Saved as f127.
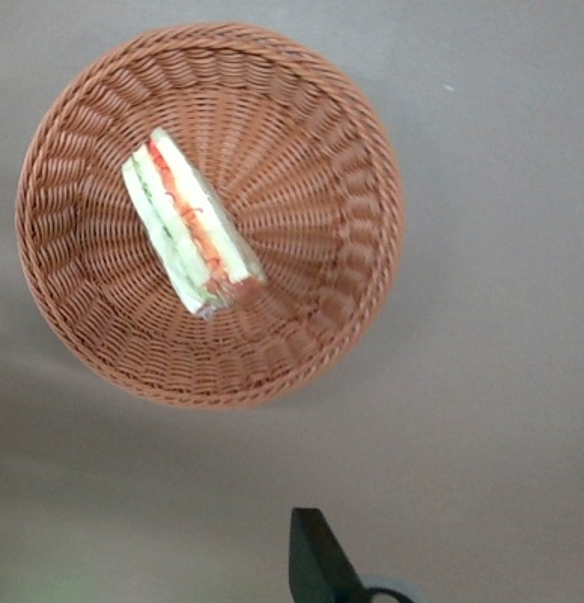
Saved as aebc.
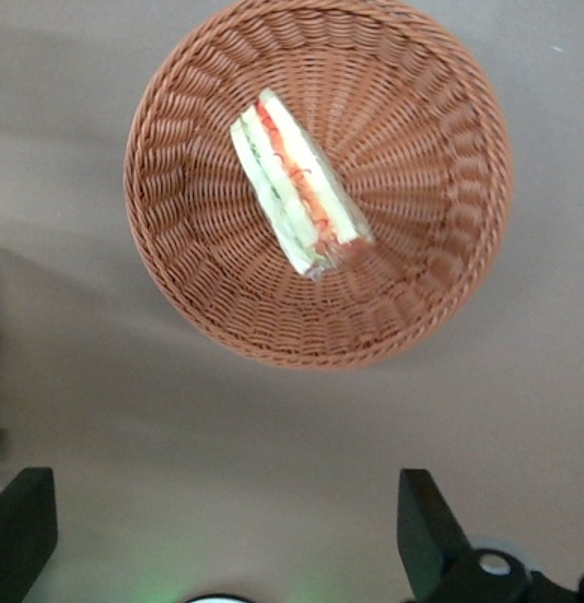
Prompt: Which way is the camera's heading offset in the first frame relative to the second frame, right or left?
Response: Right.

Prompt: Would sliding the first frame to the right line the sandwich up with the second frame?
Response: Yes.

